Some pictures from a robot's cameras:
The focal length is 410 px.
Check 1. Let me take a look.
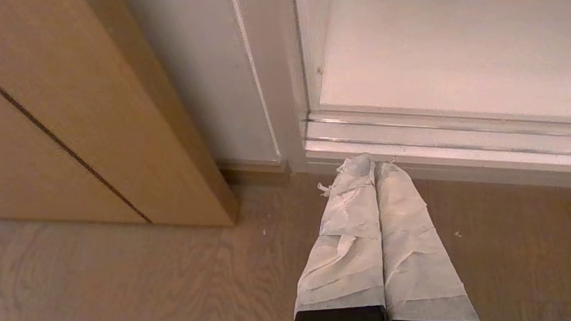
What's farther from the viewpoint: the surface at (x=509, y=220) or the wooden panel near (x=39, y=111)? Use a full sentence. Checking the surface at (x=509, y=220) against the wooden panel near (x=39, y=111), the farther from the camera turns out to be the surface at (x=509, y=220).
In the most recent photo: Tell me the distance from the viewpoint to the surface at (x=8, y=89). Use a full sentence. The estimated depth of the surface at (x=8, y=89) from the camera is 449 millimeters.
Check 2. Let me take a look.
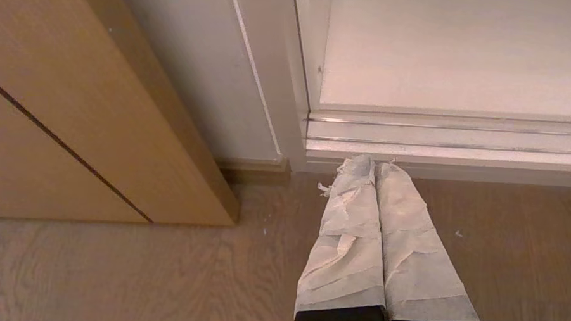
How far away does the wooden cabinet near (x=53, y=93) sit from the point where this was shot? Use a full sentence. The camera sees the wooden cabinet near (x=53, y=93) at a depth of 445 millimeters.
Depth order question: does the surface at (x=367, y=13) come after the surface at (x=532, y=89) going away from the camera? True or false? true
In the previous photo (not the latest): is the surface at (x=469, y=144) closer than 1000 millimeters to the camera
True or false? true
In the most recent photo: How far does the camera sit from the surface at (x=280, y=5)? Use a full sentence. The surface at (x=280, y=5) appears at a camera distance of 486 millimeters.
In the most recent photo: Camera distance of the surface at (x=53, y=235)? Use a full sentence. The surface at (x=53, y=235) lies at roughly 813 millimeters from the camera.
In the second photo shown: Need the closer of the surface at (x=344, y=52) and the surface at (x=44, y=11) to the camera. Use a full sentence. In the comparison between the surface at (x=344, y=52) and the surface at (x=44, y=11), the closer to the camera is the surface at (x=44, y=11).
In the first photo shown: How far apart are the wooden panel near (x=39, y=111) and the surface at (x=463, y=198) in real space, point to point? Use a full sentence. The distance of the wooden panel near (x=39, y=111) from the surface at (x=463, y=198) is about 676 millimeters.
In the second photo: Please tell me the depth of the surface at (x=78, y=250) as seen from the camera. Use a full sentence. Seen from the camera, the surface at (x=78, y=250) lies at a depth of 790 millimeters.
